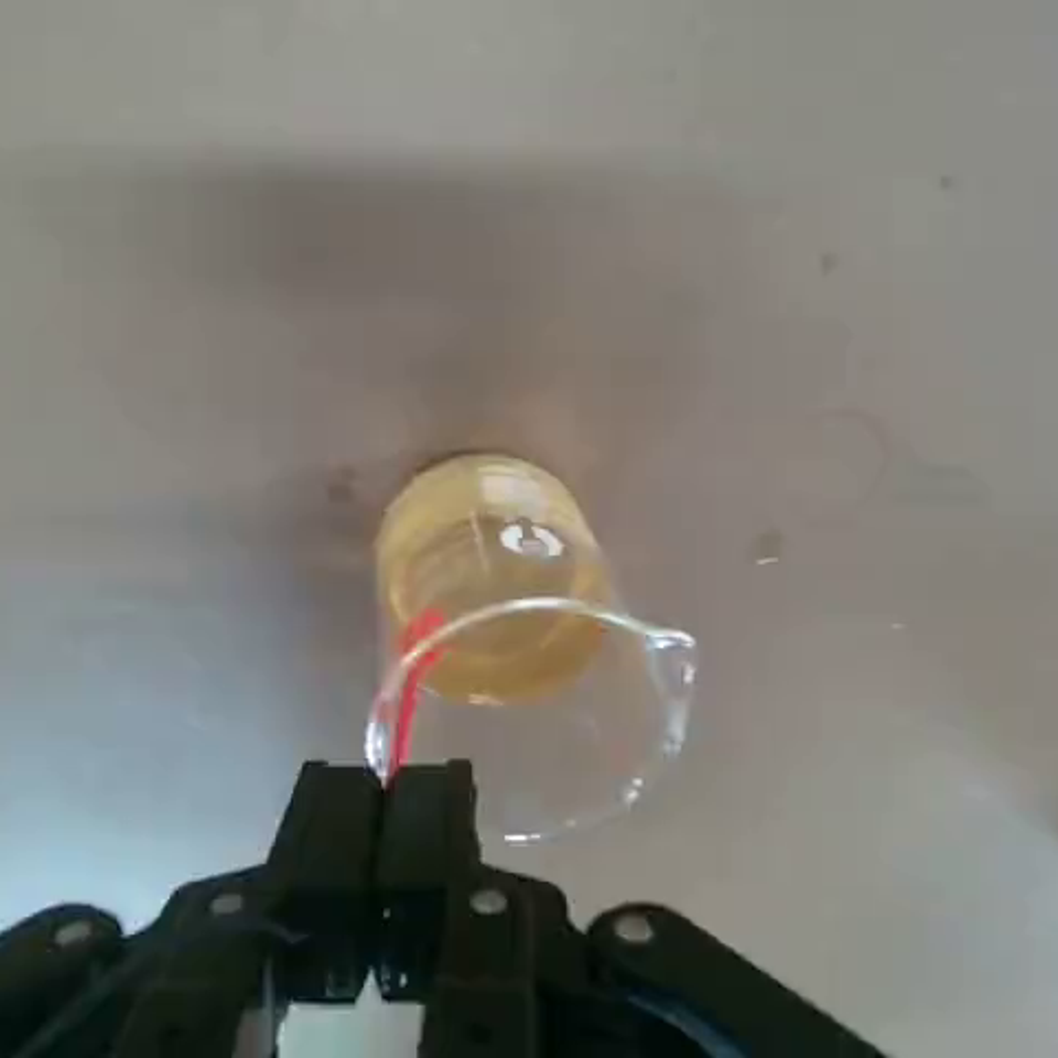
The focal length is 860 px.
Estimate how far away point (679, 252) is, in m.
0.25
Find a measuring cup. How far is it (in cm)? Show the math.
Pixel: (510, 664)
Edge pixels: (525, 843), (541, 469)
Size in pixels = sqrt((541 - 525)^2 + (843 - 469)^2) = 374 px
Physical size ≈ 11.0 cm
Depth = focal length * physical size / size in pixels = 860 * 11.0 / 374 = 25.3 cm
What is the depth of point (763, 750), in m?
0.35
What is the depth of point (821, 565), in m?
0.30
